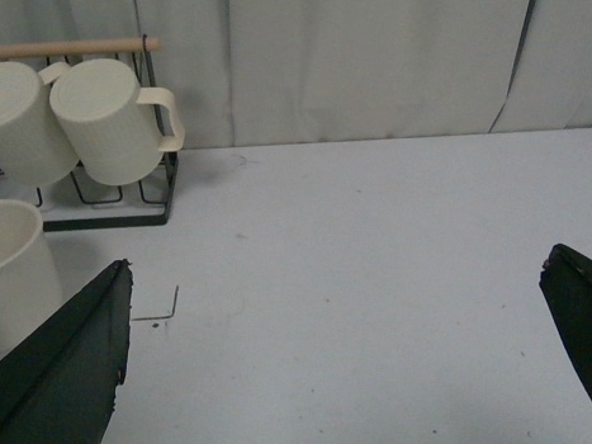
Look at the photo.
Does the cup at <99, 102> fit in 23 centimeters of space side to side? Reply YES or NO.
YES.
What distance is the cup at <99, 102> from the camera at?
42.1 centimeters.
